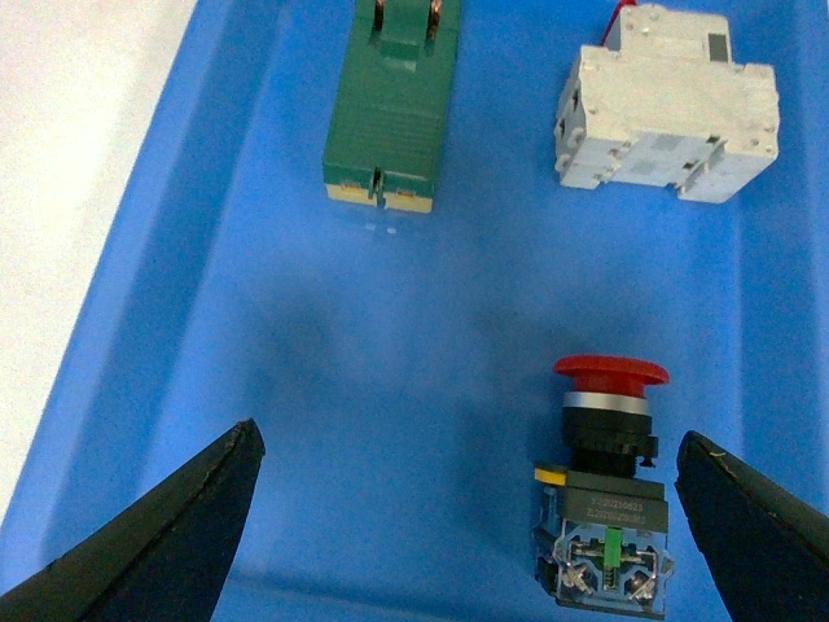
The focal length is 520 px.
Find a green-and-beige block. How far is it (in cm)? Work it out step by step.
Position in the image: (390, 105)
Edge pixels: (339, 91), (447, 108)
Span in the image = sqrt((447 - 339)^2 + (108 - 91)^2) = 109 px
Physical span: about 4.3 cm
Depth = focal length * physical span / span in the image = 520 * 4.3 / 109 = 20.5 cm
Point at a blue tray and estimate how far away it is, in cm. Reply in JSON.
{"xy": [390, 364], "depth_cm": 19.8}
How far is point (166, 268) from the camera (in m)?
0.186
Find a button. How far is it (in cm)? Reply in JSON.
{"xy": [602, 493], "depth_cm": 15.5}
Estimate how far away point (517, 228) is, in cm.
21.5
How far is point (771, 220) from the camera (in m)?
0.206
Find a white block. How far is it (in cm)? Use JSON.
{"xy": [667, 123], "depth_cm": 18.9}
